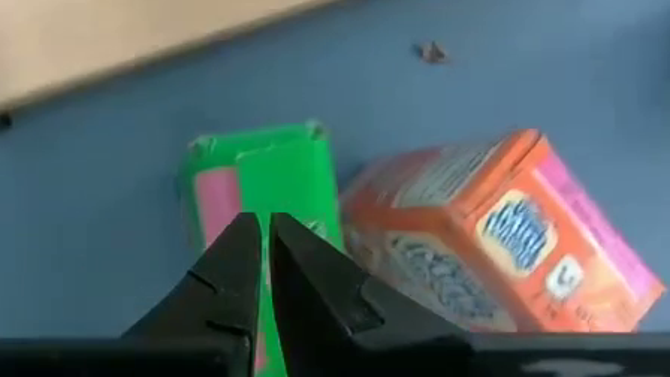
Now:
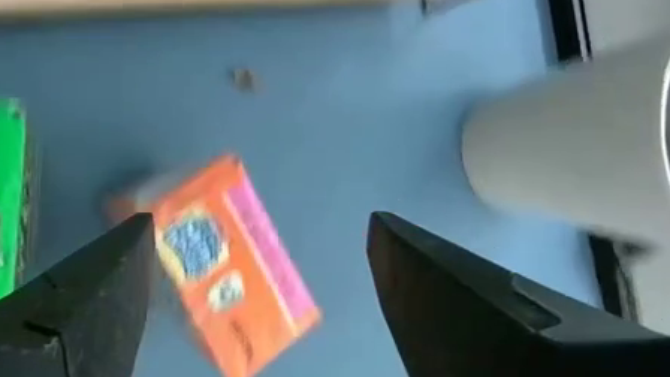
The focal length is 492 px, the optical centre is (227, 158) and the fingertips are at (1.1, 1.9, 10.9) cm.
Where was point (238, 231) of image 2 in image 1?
[561, 210]
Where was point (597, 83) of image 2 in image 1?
out of view
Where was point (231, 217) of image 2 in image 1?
[549, 196]
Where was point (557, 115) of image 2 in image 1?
out of view
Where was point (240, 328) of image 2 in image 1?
[585, 313]
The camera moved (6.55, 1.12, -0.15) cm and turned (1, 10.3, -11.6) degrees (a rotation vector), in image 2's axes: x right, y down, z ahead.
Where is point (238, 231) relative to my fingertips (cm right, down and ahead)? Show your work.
In image 1: (561, 210)
Lens distortion: small
With the camera's turn undone = (561, 210) rotated by (-1, -10.3, 11.6) degrees = (430, 265)
Shift in x = 430 - 238 = 192 px
Pixels from centre = 430 - 227 = 203 px
Depth = (focal length * move right - pixels from centre * move ahead) / shift = (492 * 6.55 - 203 * (-0.15)) / 192 = (3222.6 - (-30.45)) / 192 = 3253.05 / 192 = 16.9 cm
Right of the camera = (x - centre x) * depth / focal length = (238 - 227) * 16.9 / 492 = 0.4 cm
Down from the camera = (y - centre y) * depth / focal length = (231 - 158) * 16.9 / 492 = 2.5 cm
Offset = (right, down, depth) - fingertips = (0.4, 2.5, 16.9) - (1.1, 1.9, 10.9) = (-0.7, 0.6, 6.0) cm
Would the fingertips close on that exact spot? no
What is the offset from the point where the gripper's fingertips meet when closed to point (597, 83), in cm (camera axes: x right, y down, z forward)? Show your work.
In image 1: out of view, so can't triangulate
Depth by eye ~ 26.3 cm
Right of the camera ~ 20.1 cm
Down from the camera ~ -4.1 cm
Offset = (right, down, depth) - fingertips = (20.1, -4.1, 26.3) - (1.1, 1.9, 10.9) = (19.0, -6.0, 15.4) cm
Would the fingertips close on that exact spot? no
